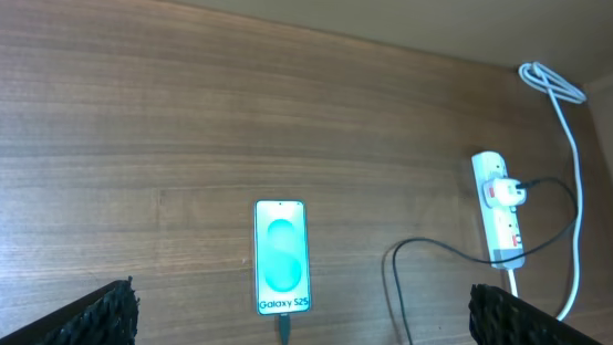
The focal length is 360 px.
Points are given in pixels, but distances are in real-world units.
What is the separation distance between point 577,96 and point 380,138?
23.23 inches

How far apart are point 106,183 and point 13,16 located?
0.242 m

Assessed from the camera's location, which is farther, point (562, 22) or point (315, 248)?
point (562, 22)

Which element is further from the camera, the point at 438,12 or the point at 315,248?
the point at 438,12

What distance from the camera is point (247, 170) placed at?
1.630 feet

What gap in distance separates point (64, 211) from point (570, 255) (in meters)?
0.846

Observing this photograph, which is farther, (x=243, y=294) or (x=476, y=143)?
(x=476, y=143)

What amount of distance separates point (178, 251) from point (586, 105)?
0.978 meters

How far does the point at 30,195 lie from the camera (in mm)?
397

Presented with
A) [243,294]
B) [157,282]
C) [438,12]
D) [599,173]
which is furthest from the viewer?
[599,173]

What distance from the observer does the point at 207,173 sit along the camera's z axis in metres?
0.476

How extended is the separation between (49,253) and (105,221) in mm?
62

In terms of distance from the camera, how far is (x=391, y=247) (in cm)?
54.4

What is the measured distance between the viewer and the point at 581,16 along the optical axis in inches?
24.84

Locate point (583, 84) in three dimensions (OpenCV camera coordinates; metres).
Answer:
(0.680, -0.216, 0.865)

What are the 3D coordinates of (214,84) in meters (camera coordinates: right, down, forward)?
(-0.133, -0.126, 0.517)

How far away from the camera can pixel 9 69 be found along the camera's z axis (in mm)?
426

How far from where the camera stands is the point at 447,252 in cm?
58.1

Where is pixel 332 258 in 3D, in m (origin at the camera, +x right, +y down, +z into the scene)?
(0.036, 0.121, 0.504)

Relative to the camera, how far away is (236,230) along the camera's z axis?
467mm

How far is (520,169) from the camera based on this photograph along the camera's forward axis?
0.706 metres

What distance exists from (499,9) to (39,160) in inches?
27.95

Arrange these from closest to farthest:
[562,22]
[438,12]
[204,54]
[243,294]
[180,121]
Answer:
[243,294] < [180,121] < [204,54] < [438,12] < [562,22]
